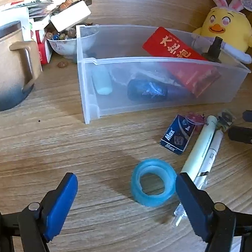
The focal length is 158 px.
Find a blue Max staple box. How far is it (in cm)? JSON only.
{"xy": [177, 134], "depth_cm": 16.8}
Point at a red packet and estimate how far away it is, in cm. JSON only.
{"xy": [178, 50], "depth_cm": 21.8}
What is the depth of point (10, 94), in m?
0.165
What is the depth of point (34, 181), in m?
0.127
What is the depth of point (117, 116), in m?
0.189
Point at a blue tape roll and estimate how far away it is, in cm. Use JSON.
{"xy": [153, 183], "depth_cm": 13.8}
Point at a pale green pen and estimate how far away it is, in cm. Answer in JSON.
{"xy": [199, 149], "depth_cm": 15.0}
